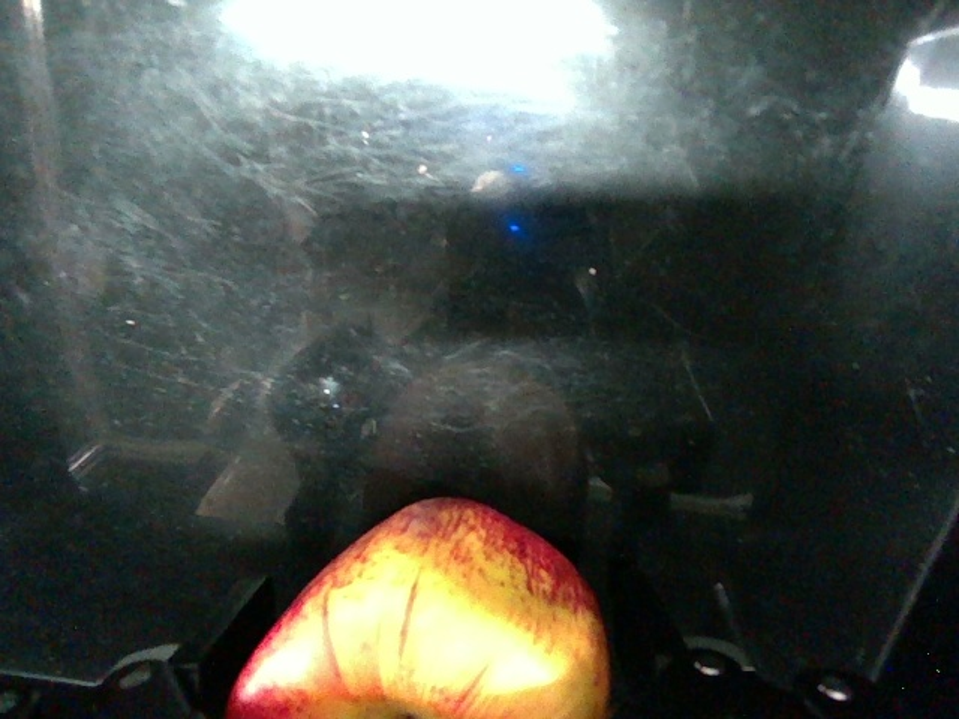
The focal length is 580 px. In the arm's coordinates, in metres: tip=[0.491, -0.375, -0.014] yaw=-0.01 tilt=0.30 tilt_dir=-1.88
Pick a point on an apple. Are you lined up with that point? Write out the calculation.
Apple: pixel (451, 614)
Going straight down, the gripper lands at: (447, 585)
Offset right in the image ≈ 0.010 m
Offset up in the image ≈ 0.035 m (measured in the arm's xy plane; from this camera angle, the point appears below the landing spot)
Image right, in the arm's axes = (cos(yaw), sin(yaw)) = (cos(-0.01), sin(-0.01)) = (1.000, -0.010)
Image up, in the arm's axes = (-sin(yaw), cos(yaw)) = (0.010, 1.000)
Move = offset right × image right + offset up × image up = 0.010 × (1.000, -0.010) + 0.035 × (0.010, 1.000) = (0.010, 0.035) m
Target = tip + move = (0.491, -0.375) + (0.010, 0.035) = (0.501, -0.340) m
Distance to move = √(0.010² + 0.035²) = 0.036 m
Lined up (within 0.02 m)? 0.036 ≥ 0.02, so no
